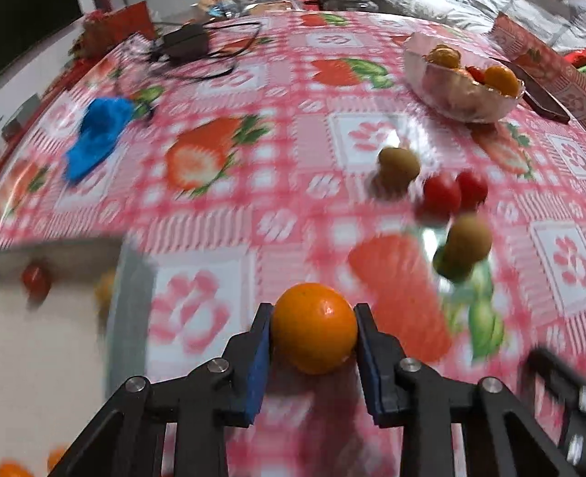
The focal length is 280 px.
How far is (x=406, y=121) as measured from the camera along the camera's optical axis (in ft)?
0.674

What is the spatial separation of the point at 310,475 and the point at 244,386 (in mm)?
66

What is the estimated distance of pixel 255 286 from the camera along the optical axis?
13.8 centimetres

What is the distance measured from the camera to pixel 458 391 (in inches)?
2.42

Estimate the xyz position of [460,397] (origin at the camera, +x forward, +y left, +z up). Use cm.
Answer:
(6.0, -4.6, -4.5)

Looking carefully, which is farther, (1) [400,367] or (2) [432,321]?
(2) [432,321]

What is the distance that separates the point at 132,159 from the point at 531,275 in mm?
308

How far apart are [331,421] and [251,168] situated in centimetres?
15.5

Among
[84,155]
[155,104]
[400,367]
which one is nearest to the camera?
[400,367]

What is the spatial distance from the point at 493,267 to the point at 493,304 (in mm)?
24

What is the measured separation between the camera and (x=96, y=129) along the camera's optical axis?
22.4 cm

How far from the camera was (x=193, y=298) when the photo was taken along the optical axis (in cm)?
13.7

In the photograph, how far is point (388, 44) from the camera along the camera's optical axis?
31.2 centimetres

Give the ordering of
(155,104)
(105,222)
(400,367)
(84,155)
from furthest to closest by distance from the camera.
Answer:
(155,104), (84,155), (105,222), (400,367)

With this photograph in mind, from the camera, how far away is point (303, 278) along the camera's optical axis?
139 millimetres

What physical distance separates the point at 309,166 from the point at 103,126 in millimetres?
214

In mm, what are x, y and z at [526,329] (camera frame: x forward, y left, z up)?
(109, -128, -50)

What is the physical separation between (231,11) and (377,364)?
95.0 cm

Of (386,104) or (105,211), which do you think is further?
(386,104)

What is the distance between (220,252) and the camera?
0.150m

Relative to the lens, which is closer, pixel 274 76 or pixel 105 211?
pixel 105 211

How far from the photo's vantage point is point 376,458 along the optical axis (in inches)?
3.52

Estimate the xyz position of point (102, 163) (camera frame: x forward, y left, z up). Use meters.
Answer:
(0.210, 0.178, 0.069)
